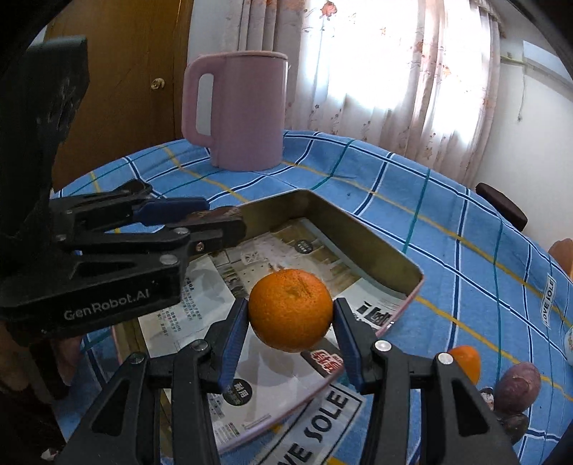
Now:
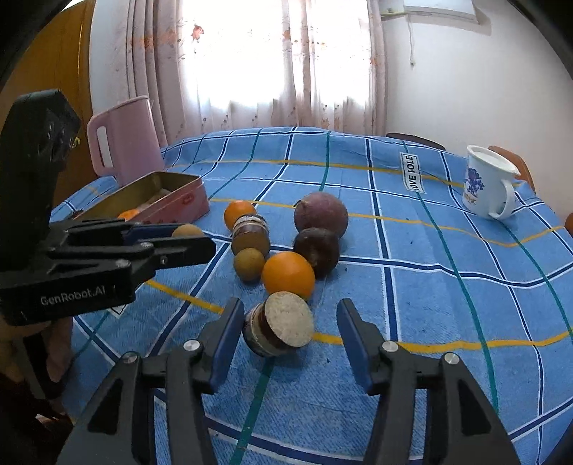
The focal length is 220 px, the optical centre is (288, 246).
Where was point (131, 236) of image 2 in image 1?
moved
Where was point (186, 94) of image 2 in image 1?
[303, 71]
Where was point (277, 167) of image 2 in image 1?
[451, 244]
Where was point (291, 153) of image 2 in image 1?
[464, 228]
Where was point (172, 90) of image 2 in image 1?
[288, 61]
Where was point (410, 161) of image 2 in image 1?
[551, 287]
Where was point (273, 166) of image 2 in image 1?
[446, 239]
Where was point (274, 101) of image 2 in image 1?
[389, 111]
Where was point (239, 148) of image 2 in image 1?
[402, 186]
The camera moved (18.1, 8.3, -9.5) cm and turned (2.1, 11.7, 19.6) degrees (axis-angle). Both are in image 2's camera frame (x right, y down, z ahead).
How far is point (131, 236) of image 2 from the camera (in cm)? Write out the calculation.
Same point in image 1: it moved, so can't triangulate
Depth by eye ~ 12.7 cm
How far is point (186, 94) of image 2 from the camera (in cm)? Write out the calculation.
Same point in image 1: (303, 71)
Lens distortion: too large to triangulate
Depth by eye ~ 83.6 cm
